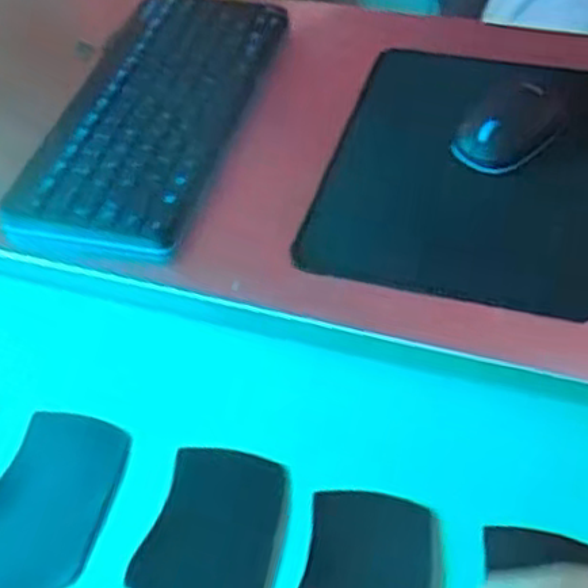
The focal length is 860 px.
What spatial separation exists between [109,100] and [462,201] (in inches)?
11.74

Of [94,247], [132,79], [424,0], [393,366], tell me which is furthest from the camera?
[424,0]

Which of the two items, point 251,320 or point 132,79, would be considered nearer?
point 251,320

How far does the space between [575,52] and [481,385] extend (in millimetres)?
327

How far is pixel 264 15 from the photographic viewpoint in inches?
29.77

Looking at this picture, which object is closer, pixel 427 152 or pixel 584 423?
pixel 584 423

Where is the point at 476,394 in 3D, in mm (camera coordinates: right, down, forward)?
(116, 64, 543)

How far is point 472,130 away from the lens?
62.1 cm

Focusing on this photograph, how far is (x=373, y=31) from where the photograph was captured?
787 millimetres

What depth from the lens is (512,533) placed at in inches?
19.02

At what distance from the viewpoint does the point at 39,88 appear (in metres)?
0.849

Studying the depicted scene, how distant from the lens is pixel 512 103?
620 mm

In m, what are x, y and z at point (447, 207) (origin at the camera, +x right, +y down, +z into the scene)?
(0.111, -0.062, 0.617)

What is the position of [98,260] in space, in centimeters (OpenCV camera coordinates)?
(-13.9, -2.4, 62.5)

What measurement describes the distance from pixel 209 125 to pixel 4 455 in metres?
0.287

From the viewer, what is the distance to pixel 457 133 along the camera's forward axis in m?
0.624

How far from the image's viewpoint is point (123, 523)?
51.8 centimetres

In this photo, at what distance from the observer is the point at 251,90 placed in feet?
2.380

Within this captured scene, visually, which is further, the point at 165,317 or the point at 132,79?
the point at 132,79

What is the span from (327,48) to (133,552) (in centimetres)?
47.8

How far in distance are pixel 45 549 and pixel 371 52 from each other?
1.662 feet

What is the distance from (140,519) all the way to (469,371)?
0.219m

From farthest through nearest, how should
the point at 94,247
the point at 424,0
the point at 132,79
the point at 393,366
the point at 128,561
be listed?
1. the point at 424,0
2. the point at 132,79
3. the point at 94,247
4. the point at 393,366
5. the point at 128,561
